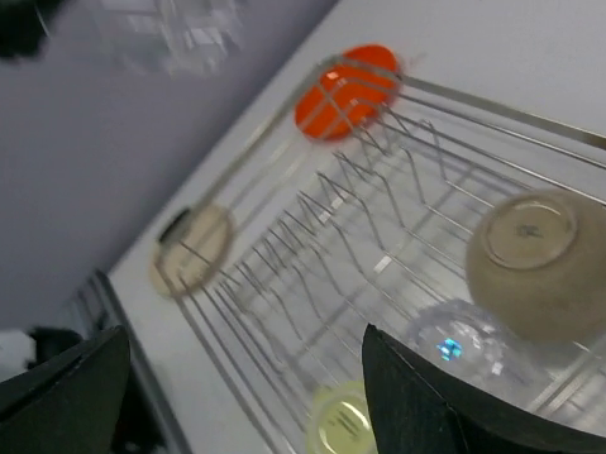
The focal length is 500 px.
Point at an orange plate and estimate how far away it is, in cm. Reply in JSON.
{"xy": [357, 90], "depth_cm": 65.2}
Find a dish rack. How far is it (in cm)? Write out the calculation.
Pixel: (362, 248)
Opposite edges: (251, 420), (530, 115)
Apparent span = sqrt((530 - 251)^2 + (420 - 115)^2) = 413 px
Real span ≈ 41.1 cm
Distance from the camera = focal length * real span / apparent span = 500 * 41.1 / 413 = 49.8 cm
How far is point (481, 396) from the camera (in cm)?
9.3
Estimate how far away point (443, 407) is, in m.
0.09
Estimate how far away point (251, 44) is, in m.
0.81
